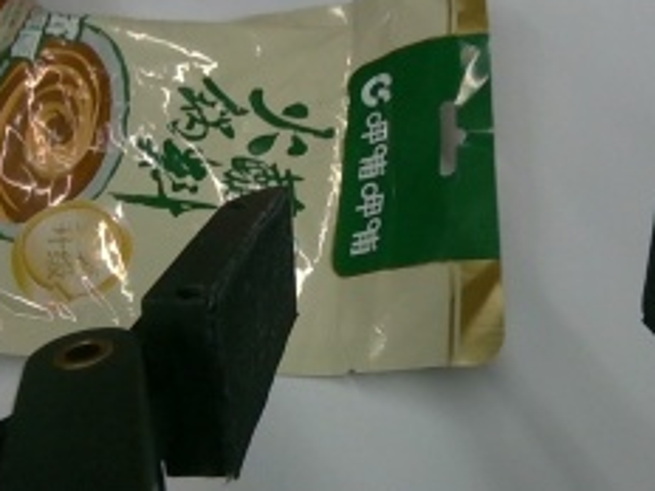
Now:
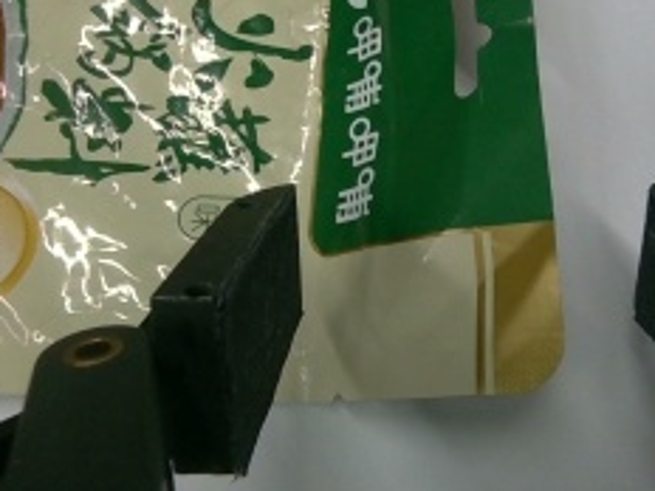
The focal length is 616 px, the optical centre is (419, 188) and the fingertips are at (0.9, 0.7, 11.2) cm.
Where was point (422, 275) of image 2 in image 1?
[411, 291]
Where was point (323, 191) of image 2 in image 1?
[341, 232]
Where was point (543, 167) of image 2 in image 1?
[495, 225]
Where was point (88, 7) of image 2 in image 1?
[175, 87]
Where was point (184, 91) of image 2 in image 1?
[244, 154]
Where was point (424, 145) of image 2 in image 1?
[416, 205]
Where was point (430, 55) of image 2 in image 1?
[422, 145]
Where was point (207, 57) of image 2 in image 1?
[260, 131]
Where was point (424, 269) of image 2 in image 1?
[413, 287]
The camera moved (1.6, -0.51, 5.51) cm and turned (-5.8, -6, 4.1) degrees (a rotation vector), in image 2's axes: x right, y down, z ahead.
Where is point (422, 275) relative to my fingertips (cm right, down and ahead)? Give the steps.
In image 1: (411, 291)
Lens distortion: small
Without the rotation = (411, 291) rotated by (5.8, 6, -4.1) degrees = (481, 226)
Shift in x = 481 − 422 = 59 px
Pixels from centre = 481 − 419 = 62 px
Depth = (focal length × move right − pixels from centre × move ahead) ÷ shift = (616 × 1.6 − 62 × 5.51) ÷ 59 = (985.6 − 341.62) ÷ 59 = 643.98 ÷ 59 = 10.9 cm
Right of the camera = (x − centre x) × depth ÷ focal length = (422 − 419) × 10.9 ÷ 616 = 0.1 cm
Down from the camera = (y − centre y) × depth ÷ focal length = (275 − 188) × 10.9 ÷ 616 = 1.5 cm
From the fingertips = (right, down, depth) − fingertips = (0.1, 1.5, 10.9) − (0.9, 0.7, 11.2) = (-0.8, 0.8, -0.3) cm
Would closing now pinch that exact spot? yes
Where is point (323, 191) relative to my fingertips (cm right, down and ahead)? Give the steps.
In image 1: (341, 232)
Lens distortion: small
Without the rotation = (341, 232) rotated by (5.8, 6, -4.1) degrees = (407, 173)
Shift in x = 407 − 323 = 84 px
Pixels from centre = 407 − 419 = -12 px
Depth = (focal length × move right − pixels from centre × move ahead) ÷ shift = (616 × 1.6 − (-12) × 5.51) ÷ 84 = (985.6 − (-66.12)) ÷ 84 = 1051.72 ÷ 84 = 12.5 cm
Right of the camera = (x − centre x) × depth ÷ focal length = (323 − 419) × 12.5 ÷ 616 = -1.9 cm
Down from the camera = (y − centre y) × depth ÷ focal length = (191 − 188) × 12.5 ÷ 616 = 0.1 cm
From the fingertips = (right, down, depth) − fingertips = (-1.9, 0.1, 12.5) − (0.9, 0.7, 11.2) = (-2.8, -0.6, 1.3) cm
Would closing now pinch that exact spot? maybe
